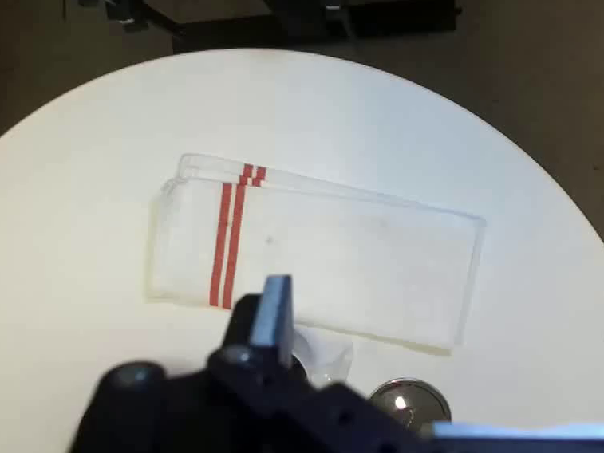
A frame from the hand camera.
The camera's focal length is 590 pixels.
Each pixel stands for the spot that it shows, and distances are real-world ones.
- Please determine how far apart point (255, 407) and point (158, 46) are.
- 142.8 cm
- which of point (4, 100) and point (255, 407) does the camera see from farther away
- Point (4, 100)
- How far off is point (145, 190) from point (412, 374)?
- 35.8 cm
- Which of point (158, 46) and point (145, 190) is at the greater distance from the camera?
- Point (158, 46)
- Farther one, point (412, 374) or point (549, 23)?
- Point (549, 23)
